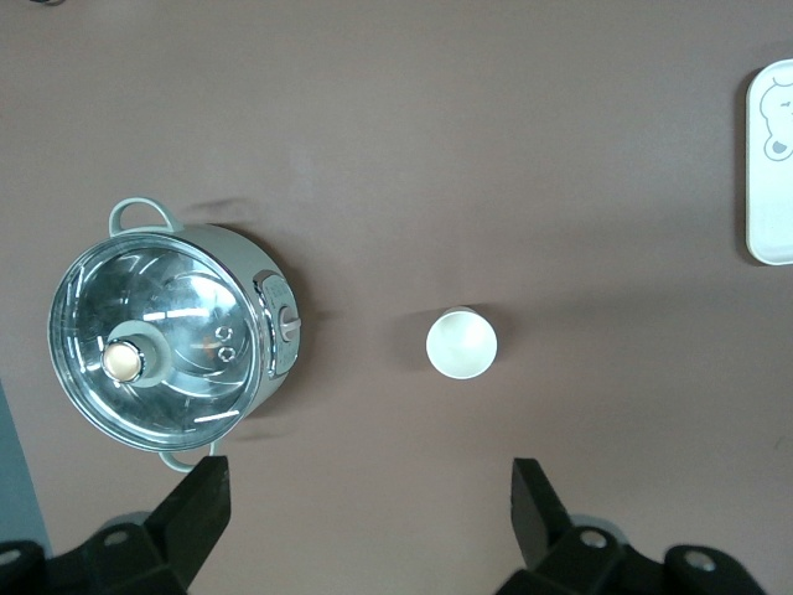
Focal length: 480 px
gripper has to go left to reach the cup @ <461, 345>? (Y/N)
N
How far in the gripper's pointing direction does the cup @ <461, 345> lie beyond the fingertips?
0.369 metres
